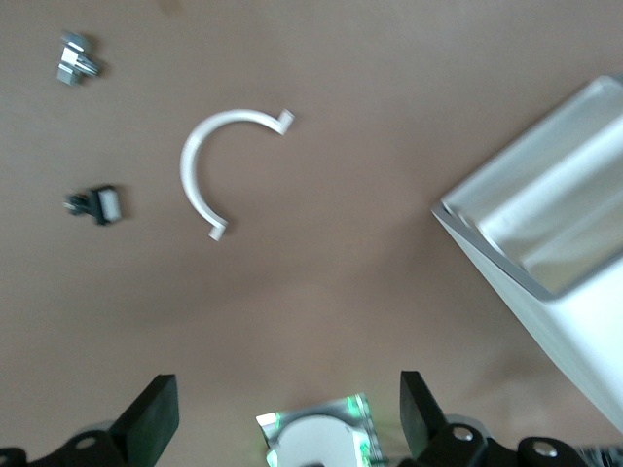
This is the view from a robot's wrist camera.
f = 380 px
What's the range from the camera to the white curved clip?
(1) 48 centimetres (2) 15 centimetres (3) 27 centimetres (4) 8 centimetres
(1)

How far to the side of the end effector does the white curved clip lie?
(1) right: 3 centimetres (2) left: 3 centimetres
(2)

